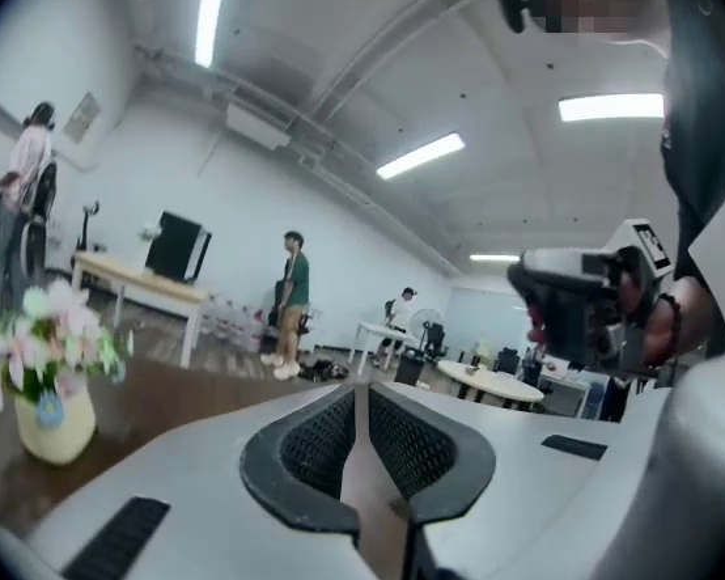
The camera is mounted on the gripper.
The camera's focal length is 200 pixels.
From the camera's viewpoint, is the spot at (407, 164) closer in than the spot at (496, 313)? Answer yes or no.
Yes

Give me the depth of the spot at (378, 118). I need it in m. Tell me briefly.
Estimated at 2.42 metres.

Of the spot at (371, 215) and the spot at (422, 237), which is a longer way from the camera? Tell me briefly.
The spot at (422, 237).

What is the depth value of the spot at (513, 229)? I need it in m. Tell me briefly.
Roughly 3.92 metres.

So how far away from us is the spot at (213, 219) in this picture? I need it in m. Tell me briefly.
2.42 metres from the camera.

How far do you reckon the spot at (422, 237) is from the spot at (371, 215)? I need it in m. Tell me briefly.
Somewhere around 1.52 metres.

